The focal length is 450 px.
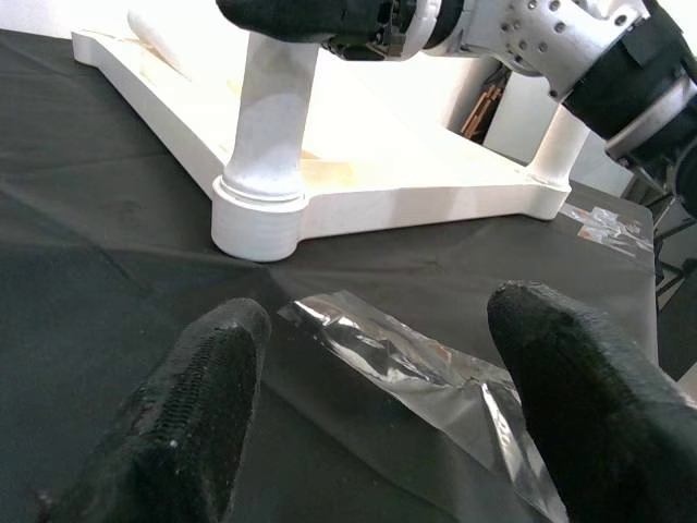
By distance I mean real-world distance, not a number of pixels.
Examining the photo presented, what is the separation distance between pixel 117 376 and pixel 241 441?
4.98 inches

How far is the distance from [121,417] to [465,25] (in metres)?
0.271

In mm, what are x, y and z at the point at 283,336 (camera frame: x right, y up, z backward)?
(-35, -38, -227)

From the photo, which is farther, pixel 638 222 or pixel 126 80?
pixel 638 222

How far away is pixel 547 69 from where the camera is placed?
255 millimetres

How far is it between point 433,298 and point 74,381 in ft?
0.680

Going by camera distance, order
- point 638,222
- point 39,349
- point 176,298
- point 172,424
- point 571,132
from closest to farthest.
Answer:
point 172,424 → point 39,349 → point 176,298 → point 571,132 → point 638,222

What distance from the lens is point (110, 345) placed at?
0.193 m

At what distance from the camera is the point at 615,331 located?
7.2 cm

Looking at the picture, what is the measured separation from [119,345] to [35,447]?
2.05 inches

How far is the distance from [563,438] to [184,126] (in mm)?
335

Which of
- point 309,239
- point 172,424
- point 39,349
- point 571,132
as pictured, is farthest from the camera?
point 571,132

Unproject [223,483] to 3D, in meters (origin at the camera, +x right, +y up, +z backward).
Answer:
(-0.021, -0.035, -0.070)

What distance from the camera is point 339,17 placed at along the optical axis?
19.8cm

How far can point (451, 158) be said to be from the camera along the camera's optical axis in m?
0.539

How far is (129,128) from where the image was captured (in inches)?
16.35

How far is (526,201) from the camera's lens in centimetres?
49.6

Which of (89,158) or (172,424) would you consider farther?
(89,158)

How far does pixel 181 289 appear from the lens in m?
0.239

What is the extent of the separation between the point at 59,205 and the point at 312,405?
8.36 inches

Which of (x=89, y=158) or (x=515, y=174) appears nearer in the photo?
(x=89, y=158)

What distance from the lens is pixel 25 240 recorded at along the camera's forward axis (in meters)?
0.241

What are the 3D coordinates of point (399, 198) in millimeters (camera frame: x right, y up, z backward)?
(38, 50, -356)
